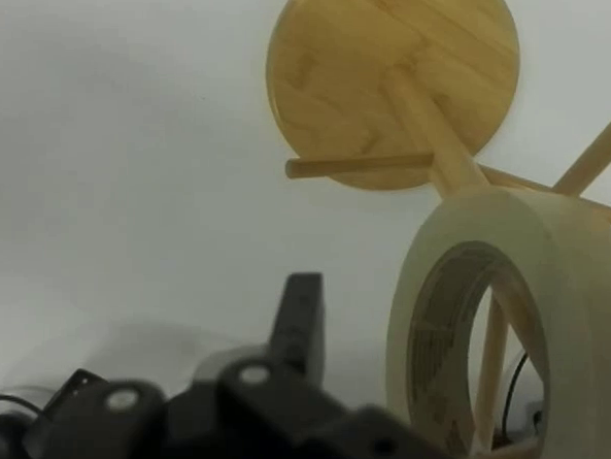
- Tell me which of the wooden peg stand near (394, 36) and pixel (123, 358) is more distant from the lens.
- Pixel (123, 358) is deeper.
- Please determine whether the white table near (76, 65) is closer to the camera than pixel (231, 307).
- yes
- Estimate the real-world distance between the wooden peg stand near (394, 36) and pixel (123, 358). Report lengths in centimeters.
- roughly 30.9cm
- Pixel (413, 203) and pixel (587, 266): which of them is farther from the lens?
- That would be pixel (413, 203).
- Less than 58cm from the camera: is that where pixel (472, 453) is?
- yes
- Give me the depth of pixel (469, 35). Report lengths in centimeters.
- Close to 46.3cm.
